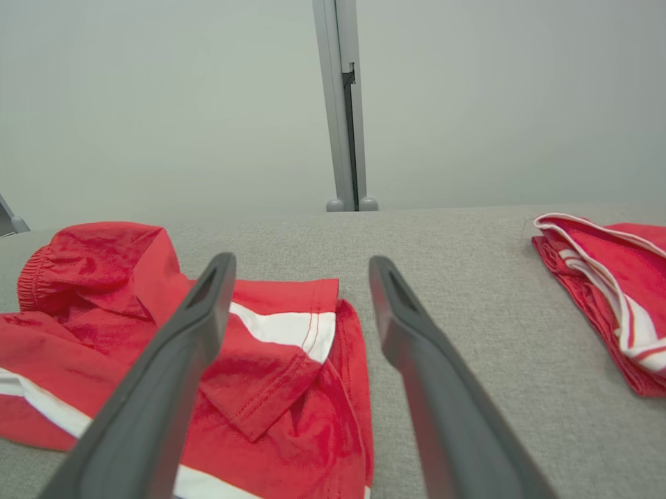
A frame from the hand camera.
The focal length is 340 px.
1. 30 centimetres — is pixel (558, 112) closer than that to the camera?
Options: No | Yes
No
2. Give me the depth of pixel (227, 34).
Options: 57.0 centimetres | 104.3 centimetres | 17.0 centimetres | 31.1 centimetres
57.0 centimetres
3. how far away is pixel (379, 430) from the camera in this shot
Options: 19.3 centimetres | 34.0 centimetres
19.3 centimetres
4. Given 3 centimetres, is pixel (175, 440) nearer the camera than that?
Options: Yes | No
No
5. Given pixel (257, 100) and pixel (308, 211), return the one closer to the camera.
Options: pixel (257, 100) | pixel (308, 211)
pixel (257, 100)
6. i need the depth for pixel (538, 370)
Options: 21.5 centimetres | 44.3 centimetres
21.5 centimetres
